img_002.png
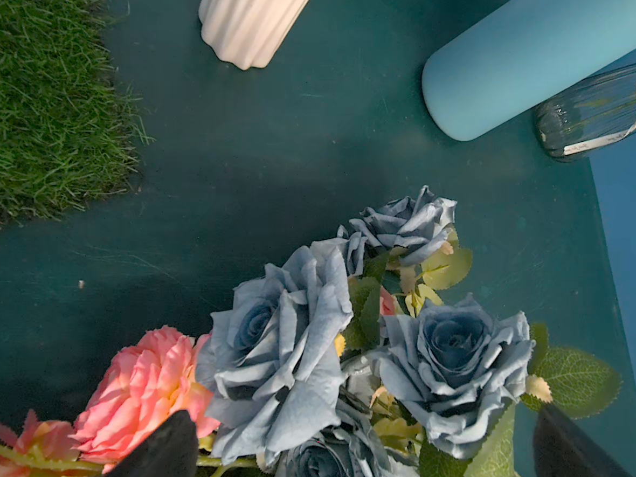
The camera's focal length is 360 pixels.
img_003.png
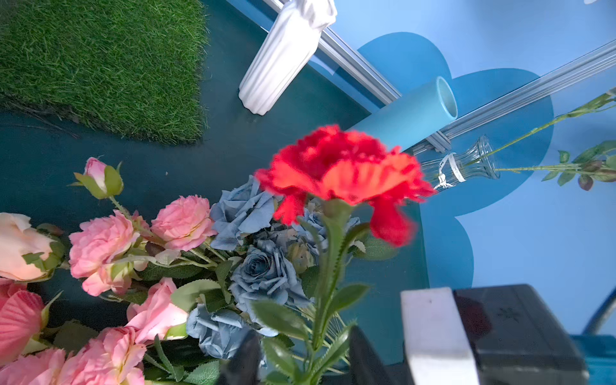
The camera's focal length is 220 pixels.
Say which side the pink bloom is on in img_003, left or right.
left
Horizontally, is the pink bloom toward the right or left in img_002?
left
